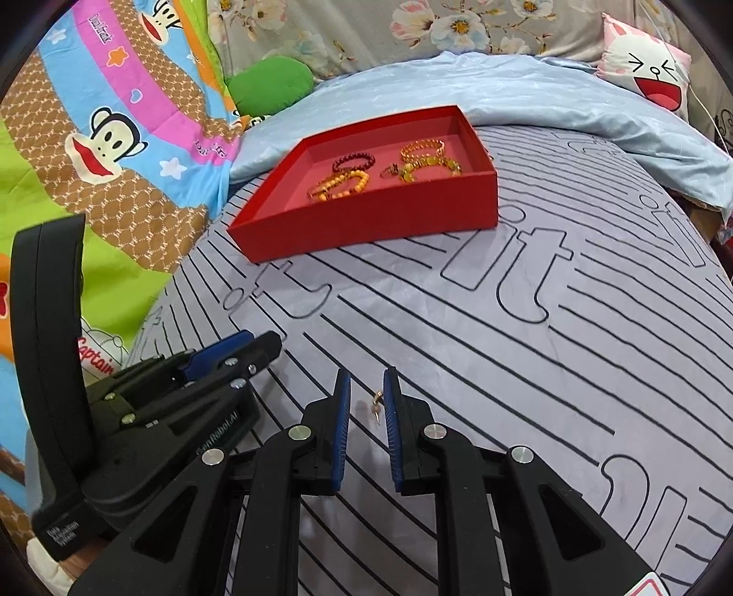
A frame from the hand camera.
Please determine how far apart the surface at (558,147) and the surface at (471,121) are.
136 mm

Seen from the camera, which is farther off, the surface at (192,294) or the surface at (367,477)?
The surface at (192,294)

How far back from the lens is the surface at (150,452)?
60 mm

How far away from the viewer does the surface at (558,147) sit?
261 mm

